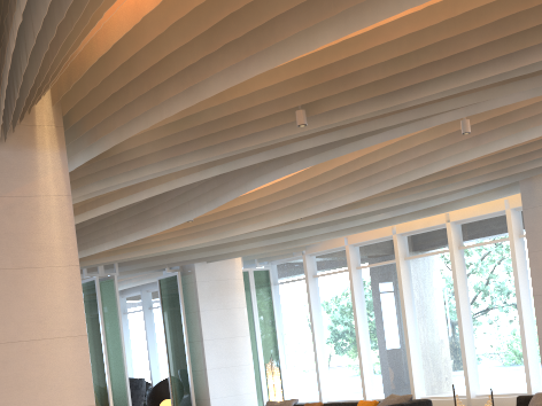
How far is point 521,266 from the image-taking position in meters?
18.2

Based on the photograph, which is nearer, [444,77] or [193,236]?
[444,77]

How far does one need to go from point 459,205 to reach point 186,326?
7.22 metres

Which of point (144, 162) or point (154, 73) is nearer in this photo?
point (154, 73)

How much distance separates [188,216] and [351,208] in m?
3.02

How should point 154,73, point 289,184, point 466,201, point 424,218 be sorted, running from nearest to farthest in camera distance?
point 154,73 → point 289,184 → point 466,201 → point 424,218

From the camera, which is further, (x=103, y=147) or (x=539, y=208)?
(x=539, y=208)

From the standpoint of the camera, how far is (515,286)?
18118 millimetres

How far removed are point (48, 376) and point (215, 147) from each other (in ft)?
9.40

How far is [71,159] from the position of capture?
9.88 metres

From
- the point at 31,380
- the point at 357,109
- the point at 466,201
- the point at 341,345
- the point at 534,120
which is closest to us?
the point at 31,380

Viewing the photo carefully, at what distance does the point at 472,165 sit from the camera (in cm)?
1426

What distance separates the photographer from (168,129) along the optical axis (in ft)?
33.0

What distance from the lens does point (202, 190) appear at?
13352 mm

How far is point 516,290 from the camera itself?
18.1 m

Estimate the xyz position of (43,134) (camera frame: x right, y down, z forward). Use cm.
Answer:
(-200, -60, 901)

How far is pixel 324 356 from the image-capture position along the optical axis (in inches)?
876

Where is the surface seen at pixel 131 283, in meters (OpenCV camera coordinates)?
(-3.55, 2.04, 25.77)

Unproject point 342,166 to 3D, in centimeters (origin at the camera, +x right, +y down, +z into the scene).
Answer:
(95, -47, 1388)

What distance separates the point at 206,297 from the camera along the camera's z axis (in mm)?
21489

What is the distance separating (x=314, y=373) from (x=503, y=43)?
15298 mm

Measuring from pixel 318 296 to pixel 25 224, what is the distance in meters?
14.2

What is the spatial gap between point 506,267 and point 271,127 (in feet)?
32.7
